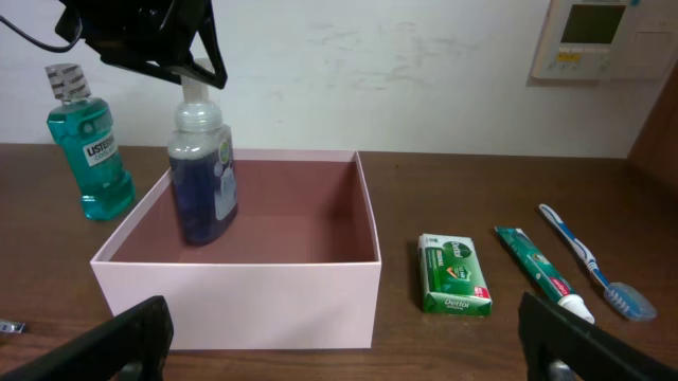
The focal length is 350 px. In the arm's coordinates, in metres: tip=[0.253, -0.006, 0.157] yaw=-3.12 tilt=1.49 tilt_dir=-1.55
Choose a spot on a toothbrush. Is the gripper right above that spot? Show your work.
Toothbrush: pixel (625, 297)
Spot straight below the gripper: below the picture
Error right in the picture: about 0.270 m
Error up in the picture: about 0.163 m
Picture right, in the arm's axes = (cos(yaw), sin(yaw)) = (cos(-3.12), sin(-3.12)) = (-1.000, -0.022)
Picture up, in the arm's axes = (-sin(yaw), cos(yaw)) = (0.022, -1.000)
Move = error right * picture right + error up * picture up = 0.270 * (-1.000, -0.022) + 0.163 * (0.022, -1.000) = (-0.266, -0.169) m
Target = tip + move = (0.253, -0.006) + (-0.266, -0.169) = (-0.013, -0.175) m
Length of the move = sqrt((-0.266)^2 + (-0.169)^2) = 0.315 m
Lined up (within 0.02 m)? 0.315 >= 0.02, so no
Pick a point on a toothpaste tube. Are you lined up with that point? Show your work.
Toothpaste tube: pixel (552, 282)
Spot straight below the gripper: below the picture
Error right in the picture: about 0.206 m
Error up in the picture: about 0.175 m
Picture right, in the arm's axes = (cos(yaw), sin(yaw)) = (cos(-3.12), sin(-3.12)) = (-1.000, -0.022)
Picture up, in the arm's axes = (-sin(yaw), cos(yaw)) = (0.022, -1.000)
Move = error right * picture right + error up * picture up = 0.206 * (-1.000, -0.022) + 0.175 * (0.022, -1.000) = (-0.202, -0.180) m
Target = tip + move = (0.253, -0.006) + (-0.202, -0.180) = (0.051, -0.186) m
Length of the move = sqrt((-0.202)^2 + (-0.180)^2) = 0.271 m
Lined up (within 0.02 m)? 0.271 >= 0.02, so no
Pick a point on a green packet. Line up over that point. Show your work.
Green packet: pixel (452, 282)
Spot straight below the gripper: below the picture
Error right in the picture: about 0.108 m
Error up in the picture: about 0.164 m
Picture right, in the arm's axes = (cos(yaw), sin(yaw)) = (cos(-3.12), sin(-3.12)) = (-1.000, -0.022)
Picture up, in the arm's axes = (-sin(yaw), cos(yaw)) = (0.022, -1.000)
Move = error right * picture right + error up * picture up = 0.108 * (-1.000, -0.022) + 0.164 * (0.022, -1.000) = (-0.104, -0.166) m
Target = tip + move = (0.253, -0.006) + (-0.104, -0.166) = (0.149, -0.172) m
Length of the move = sqrt((-0.104)^2 + (-0.166)^2) = 0.196 m
Lined up already (within 0.02 m)? 0.196 >= 0.02, so no
